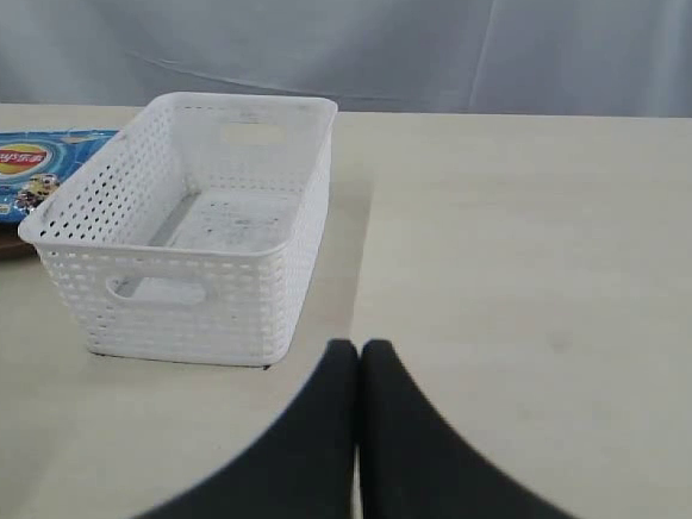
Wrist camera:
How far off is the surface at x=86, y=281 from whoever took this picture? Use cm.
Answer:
roughly 31.6 cm
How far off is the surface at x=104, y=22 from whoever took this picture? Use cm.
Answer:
roughly 99.0 cm
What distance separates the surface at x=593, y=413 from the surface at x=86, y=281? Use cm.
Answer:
roughly 28.4 cm
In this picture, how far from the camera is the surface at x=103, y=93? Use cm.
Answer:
roughly 106.3 cm
